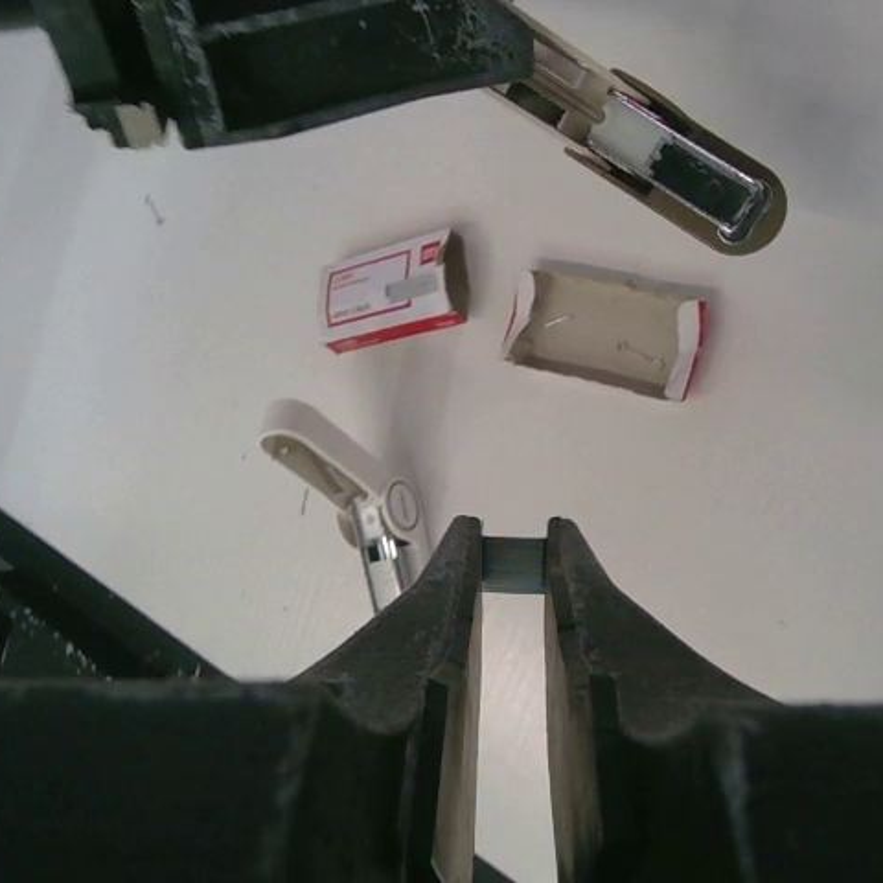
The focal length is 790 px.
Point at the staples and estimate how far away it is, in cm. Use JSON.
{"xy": [514, 561], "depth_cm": 14.3}
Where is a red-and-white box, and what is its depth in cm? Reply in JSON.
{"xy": [392, 293], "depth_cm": 33.0}
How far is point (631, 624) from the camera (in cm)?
9.4
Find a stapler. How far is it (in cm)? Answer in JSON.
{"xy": [668, 166], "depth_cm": 22.6}
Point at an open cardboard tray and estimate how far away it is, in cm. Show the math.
Location: (607, 332)
Endpoints: (594, 381), (619, 273)
Size in the image = sqrt((619 - 594)**2 + (381 - 273)**2) = 111 px
True size ~ 4.3 cm
Distance from the camera = focal length * true size / size in the image = 790 * 4.3 / 111 = 30.6 cm
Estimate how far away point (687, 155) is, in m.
0.223
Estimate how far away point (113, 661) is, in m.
0.423
